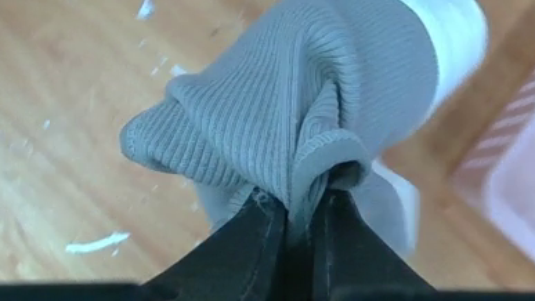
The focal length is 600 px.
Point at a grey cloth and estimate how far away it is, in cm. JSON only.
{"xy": [278, 122], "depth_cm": 12.7}
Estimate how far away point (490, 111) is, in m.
0.373
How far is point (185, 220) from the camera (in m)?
0.340
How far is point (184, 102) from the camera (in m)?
0.134
